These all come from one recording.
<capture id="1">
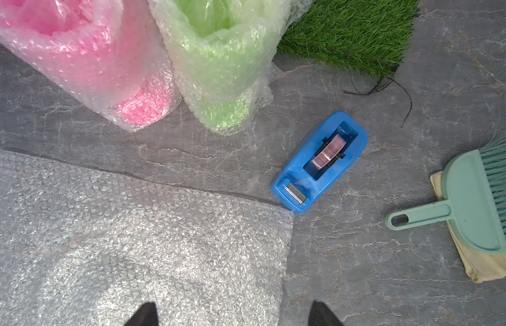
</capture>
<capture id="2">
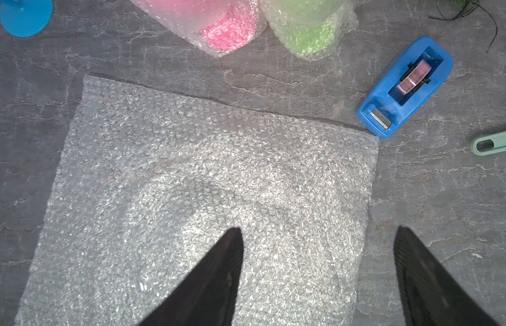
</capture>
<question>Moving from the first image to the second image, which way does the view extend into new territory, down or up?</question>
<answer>Down.</answer>
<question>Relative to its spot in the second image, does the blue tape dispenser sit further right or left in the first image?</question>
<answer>Left.</answer>
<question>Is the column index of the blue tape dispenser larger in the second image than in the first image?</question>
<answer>Yes.</answer>
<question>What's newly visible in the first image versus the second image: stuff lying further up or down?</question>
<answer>Up.</answer>
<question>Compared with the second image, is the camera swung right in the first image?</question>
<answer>Yes.</answer>
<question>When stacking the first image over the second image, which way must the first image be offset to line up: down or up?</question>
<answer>Up.</answer>
